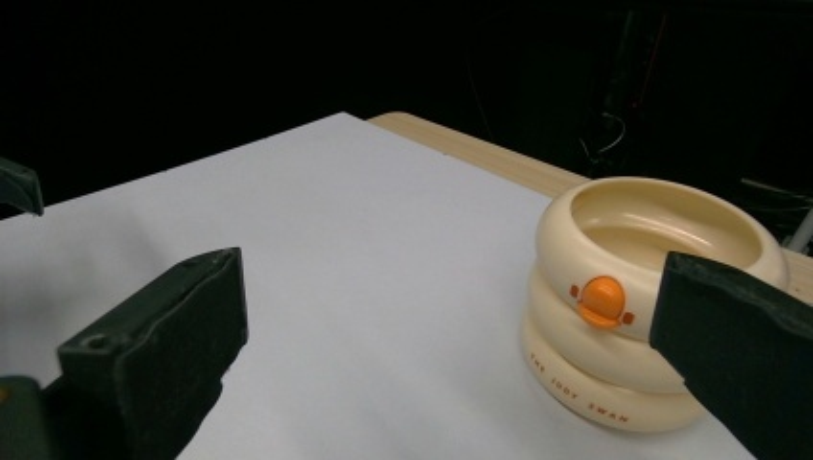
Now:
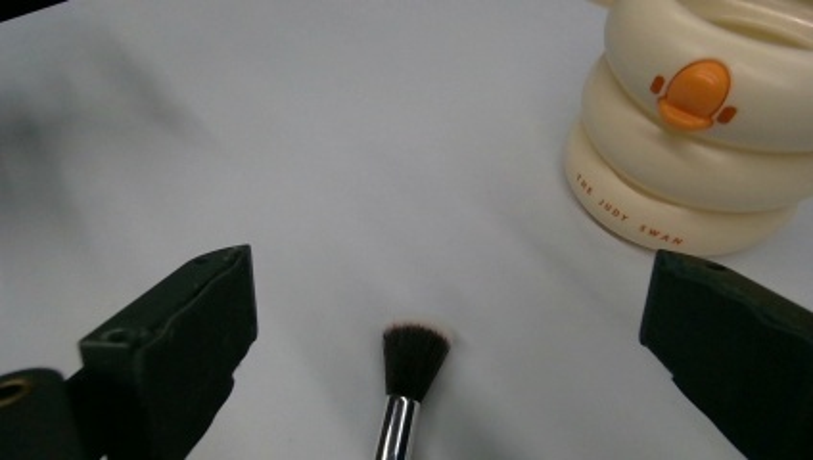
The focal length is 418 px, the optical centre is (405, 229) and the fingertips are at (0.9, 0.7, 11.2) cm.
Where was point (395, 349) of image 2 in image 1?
out of view
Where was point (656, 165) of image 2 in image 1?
[589, 352]
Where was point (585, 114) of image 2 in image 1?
[531, 304]
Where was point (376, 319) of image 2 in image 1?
out of view
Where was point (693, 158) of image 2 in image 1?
[614, 347]
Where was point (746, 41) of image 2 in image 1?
[629, 263]
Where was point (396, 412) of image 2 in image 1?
out of view
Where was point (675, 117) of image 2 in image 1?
[592, 319]
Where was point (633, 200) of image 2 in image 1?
[579, 380]
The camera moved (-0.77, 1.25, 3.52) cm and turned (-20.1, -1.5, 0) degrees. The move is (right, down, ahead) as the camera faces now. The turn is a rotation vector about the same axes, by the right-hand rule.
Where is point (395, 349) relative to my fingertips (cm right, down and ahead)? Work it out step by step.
Match in image 1: out of view, so can't triangulate
Depth by eye ≈ 16.4 cm
Right of the camera = (x - centre x) · depth / focal length = (395 - 405) · 16.4 / 418 = -0.4 cm
Down from the camera = (y - centre y) · depth / focal length = (349 - 229) · 16.4 / 418 = 4.7 cm
Offset = (right, down, depth) - fingertips = (-0.4, 4.7, 16.4) - (0.9, 0.7, 11.2) = (-1.3, 4.0, 5.2) cm
If I closed now, would that point be between the fingertips? no
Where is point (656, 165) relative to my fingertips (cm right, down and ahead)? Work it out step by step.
Match in image 1: (589, 352)
Lens distortion: small
Corrected for the turn = (589, 352) rotated by (20.1, 1.5, 0) degrees = (595, 202)
Parallax in x = 595 - 656 = -61 px
Pixels from centre = 595 - 405 = 190 px
Depth = (focal length · move right - pixels from centre · move ahead) / parallax = (418 · (-0.77) - 190 · 3.52) / (-61) = (-321.86 - 668.8) / (-61) = -990.66 / (-61) = 16.2 cm
Right of the camera = (x - centre x) · depth / focal length = (656 - 405) · 16.2 / 418 = 9.7 cm
Down from the camera = (y - centre y) · depth / focal length = (165 - 229) · 16.2 / 418 = -2.5 cm
Offset = (right, down, depth) - fingertips = (9.7, -2.5, 16.2) - (0.9, 0.7, 11.2) = (8.8, -3.2, 5.0) cm
If I closed now, would that point be between the fingertips? no
